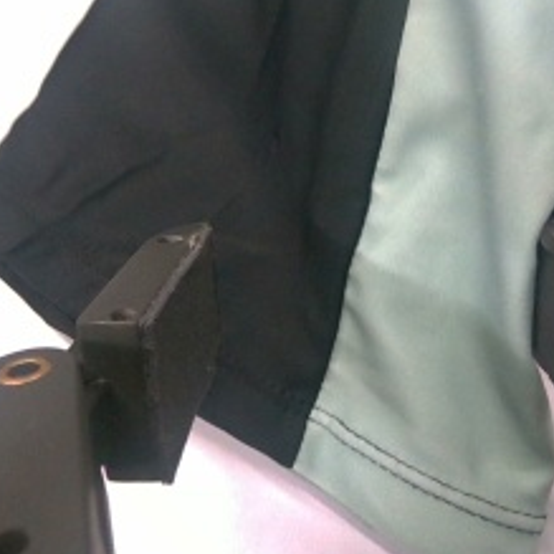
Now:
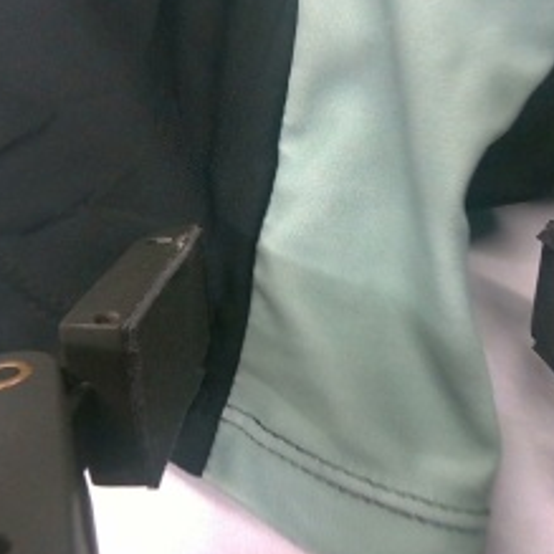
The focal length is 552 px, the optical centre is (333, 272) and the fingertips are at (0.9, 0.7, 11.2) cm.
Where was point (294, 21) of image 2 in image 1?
[391, 82]
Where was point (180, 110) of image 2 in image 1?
[281, 151]
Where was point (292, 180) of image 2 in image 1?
[382, 216]
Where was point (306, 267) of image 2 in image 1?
[393, 294]
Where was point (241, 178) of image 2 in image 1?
[336, 212]
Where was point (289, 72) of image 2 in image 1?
[385, 125]
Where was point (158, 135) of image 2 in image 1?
[257, 169]
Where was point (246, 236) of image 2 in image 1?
[339, 263]
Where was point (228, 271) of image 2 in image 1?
[321, 292]
